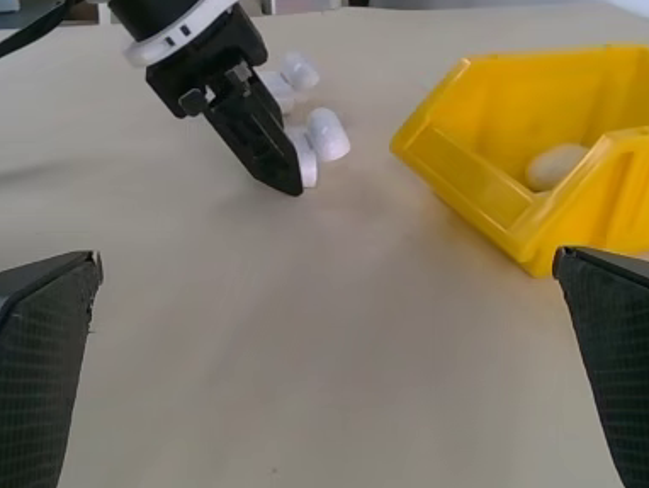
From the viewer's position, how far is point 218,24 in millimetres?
333

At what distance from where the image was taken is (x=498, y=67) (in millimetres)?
376

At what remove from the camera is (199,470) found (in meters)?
0.232

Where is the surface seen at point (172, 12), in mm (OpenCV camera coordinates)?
(-73, -112, 319)

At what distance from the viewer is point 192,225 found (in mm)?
367

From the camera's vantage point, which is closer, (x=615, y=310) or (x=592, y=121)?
(x=615, y=310)

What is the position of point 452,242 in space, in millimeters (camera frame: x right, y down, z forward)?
(70, -1, 370)

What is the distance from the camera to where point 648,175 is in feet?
1.052

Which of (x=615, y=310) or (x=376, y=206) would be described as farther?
(x=376, y=206)

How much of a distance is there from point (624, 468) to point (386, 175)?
349 millimetres

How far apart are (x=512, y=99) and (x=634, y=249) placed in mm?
108

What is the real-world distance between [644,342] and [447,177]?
0.903 feet

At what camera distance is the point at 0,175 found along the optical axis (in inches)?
15.42

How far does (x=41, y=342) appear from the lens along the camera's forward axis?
0.077m

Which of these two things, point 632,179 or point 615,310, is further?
point 632,179

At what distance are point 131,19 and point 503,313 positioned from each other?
0.747ft

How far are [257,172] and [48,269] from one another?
0.297 meters

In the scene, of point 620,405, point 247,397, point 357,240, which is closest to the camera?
point 620,405

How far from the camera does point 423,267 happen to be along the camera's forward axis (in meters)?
0.348

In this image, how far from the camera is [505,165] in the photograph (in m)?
0.409

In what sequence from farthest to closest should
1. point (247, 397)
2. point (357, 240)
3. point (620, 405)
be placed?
point (357, 240)
point (247, 397)
point (620, 405)

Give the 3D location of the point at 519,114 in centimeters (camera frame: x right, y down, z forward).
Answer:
(11.4, -7.6, 39.8)
